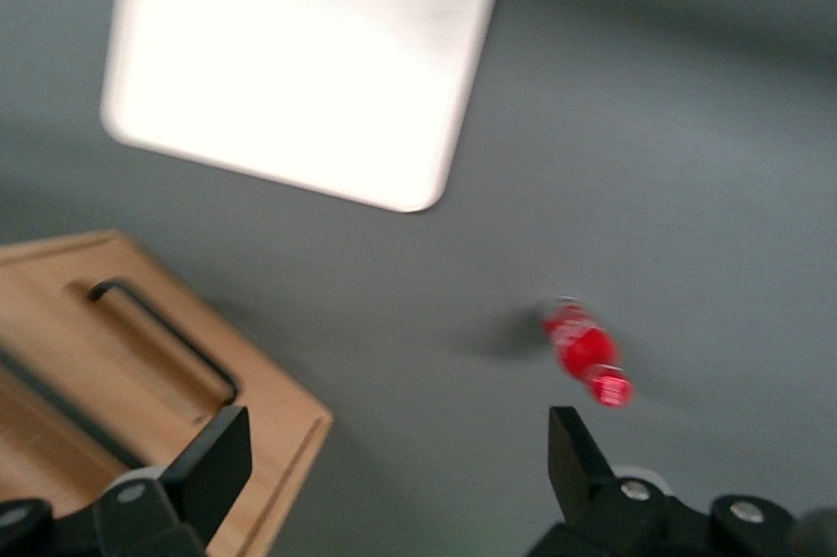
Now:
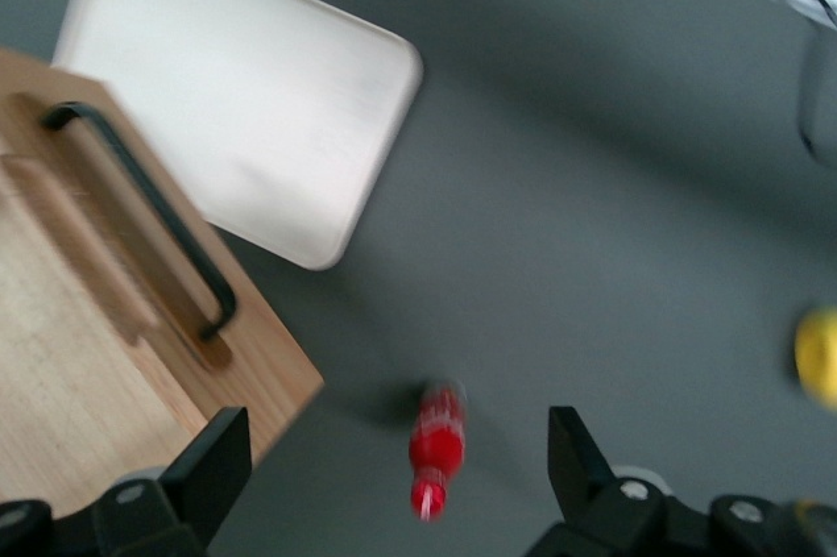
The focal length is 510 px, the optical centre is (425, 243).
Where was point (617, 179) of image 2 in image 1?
[704, 65]
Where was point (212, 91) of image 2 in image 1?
[281, 50]
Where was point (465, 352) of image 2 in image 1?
[578, 267]
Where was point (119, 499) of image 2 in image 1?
on the gripper
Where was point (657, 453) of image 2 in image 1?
[782, 332]
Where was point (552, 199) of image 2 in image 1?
[642, 97]
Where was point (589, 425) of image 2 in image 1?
[712, 317]
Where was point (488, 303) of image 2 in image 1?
[593, 213]
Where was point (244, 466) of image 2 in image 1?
on the gripper
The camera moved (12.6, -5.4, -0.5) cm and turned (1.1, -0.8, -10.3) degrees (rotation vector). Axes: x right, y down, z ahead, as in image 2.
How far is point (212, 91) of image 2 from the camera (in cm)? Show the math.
Same point in image 1: (281, 50)
Lens distortion: small
Without the rotation = (281, 50) rotated by (-1.1, 0.8, 10.3) degrees = (325, 40)
Shift in x = 325 − 212 = 113 px
Pixels from centre = 325 − 425 = -100 px
Depth = (focal length × move right − pixels from centre × move ahead) ÷ shift = (510 × 12.6 − (-100) × (-0.5)) ÷ 113 = (6426 − 50) ÷ 113 = 6376 ÷ 113 = 56.4 cm
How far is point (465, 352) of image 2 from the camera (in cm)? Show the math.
Same point in image 1: (578, 267)
Lens distortion: small
Without the rotation = (578, 267) rotated by (-1.1, 0.8, 10.3) degrees = (578, 305)
Shift in x = 578 − 465 = 113 px
Pixels from centre = 578 − 425 = 153 px
Depth = (focal length × move right − pixels from centre × move ahead) ÷ shift = (510 × 12.6 − 153 × (-0.5)) ÷ 113 = (6426 − (-76.5)) ÷ 113 = 6502.5 ÷ 113 = 57.5 cm
